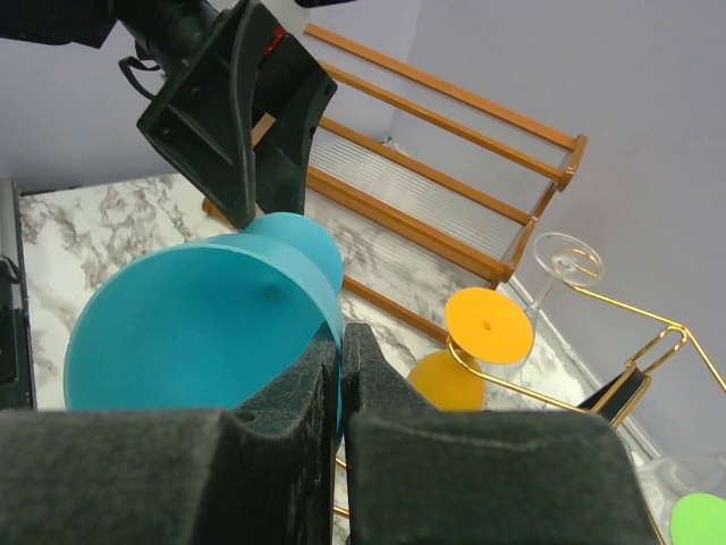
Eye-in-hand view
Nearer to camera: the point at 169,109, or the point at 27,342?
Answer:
point at 169,109
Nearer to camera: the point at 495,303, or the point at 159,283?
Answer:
point at 159,283
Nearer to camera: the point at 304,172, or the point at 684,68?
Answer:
point at 304,172
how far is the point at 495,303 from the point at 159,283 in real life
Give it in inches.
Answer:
11.8
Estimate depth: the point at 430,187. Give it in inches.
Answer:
31.6
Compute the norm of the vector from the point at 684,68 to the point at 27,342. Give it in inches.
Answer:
34.3
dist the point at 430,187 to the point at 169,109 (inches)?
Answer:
23.6
